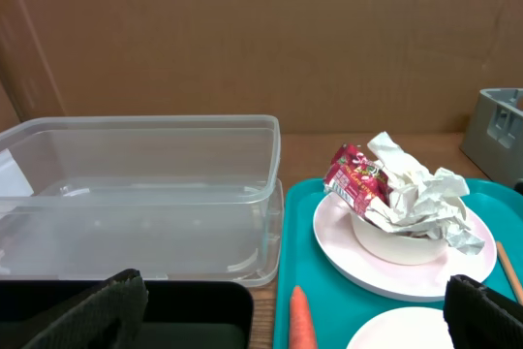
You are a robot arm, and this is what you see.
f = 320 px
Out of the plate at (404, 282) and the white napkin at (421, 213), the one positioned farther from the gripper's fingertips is the plate.
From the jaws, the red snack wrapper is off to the right as seen in the photo.
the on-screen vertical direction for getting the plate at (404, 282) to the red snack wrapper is up
